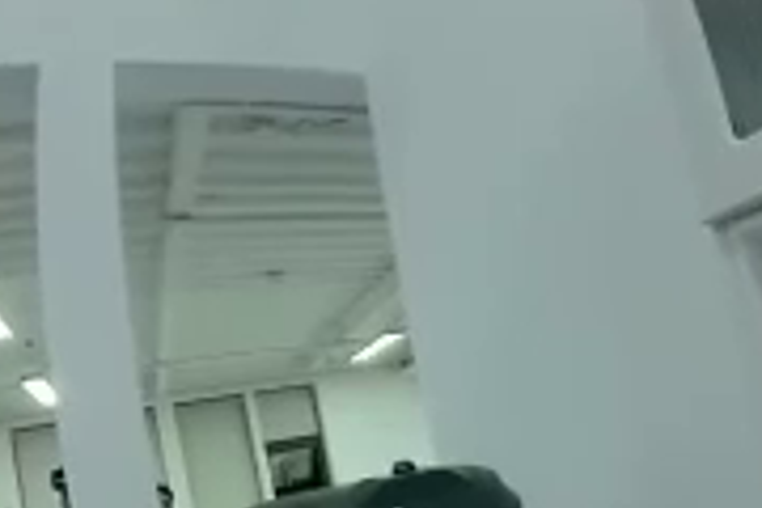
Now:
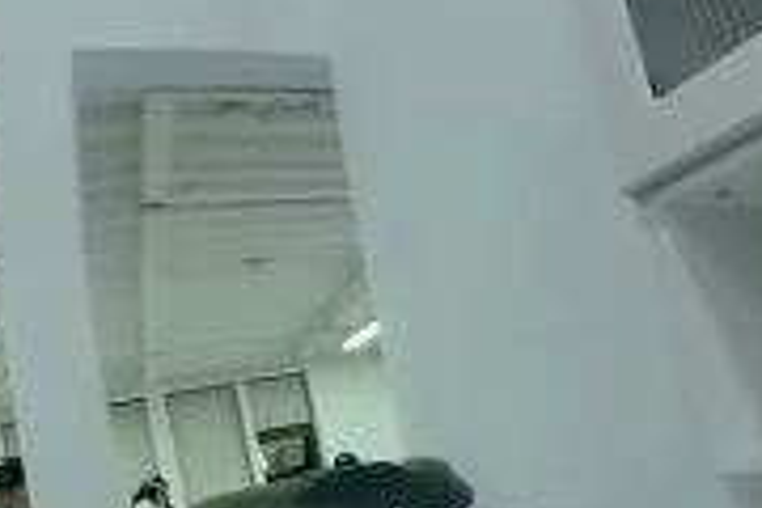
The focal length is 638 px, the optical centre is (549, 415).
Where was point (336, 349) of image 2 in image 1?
[346, 362]
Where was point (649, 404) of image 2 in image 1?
[696, 416]
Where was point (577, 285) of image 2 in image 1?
[625, 303]
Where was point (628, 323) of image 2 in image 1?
[676, 340]
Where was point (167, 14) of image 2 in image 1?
[206, 29]
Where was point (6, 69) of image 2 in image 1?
[48, 78]
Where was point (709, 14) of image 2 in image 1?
out of view
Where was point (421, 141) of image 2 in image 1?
[463, 161]
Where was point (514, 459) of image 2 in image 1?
[554, 469]
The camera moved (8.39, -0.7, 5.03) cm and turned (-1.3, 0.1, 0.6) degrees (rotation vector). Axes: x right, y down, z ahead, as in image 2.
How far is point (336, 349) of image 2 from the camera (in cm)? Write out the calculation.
In image 1: (346, 362)
Lens distortion: small
With the camera's turn undone = (346, 362) rotated by (1.3, -0.1, -0.6) degrees = (344, 350)
Parallax in x = 344 - 336 = 8 px, too small to triangulate
Estimated depth ≈ 447.7 cm
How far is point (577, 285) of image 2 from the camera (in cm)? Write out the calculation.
In image 1: (625, 303)
Lens distortion: small
With the camera's turn undone = (625, 303) rotated by (1.3, -0.1, -0.6) degrees = (623, 287)
Parallax in x = 623 - 577 = 46 px
Pixels from centre = 623 - 549 = 74 px
Depth = (focal length × move right - pixels from centre × move ahead) / parallax = (638 × 8.39 - 74 × 5.03) / 46 = (5352.82 - 372.22) / 46 = 4980.6 / 46 = 108.3 cm
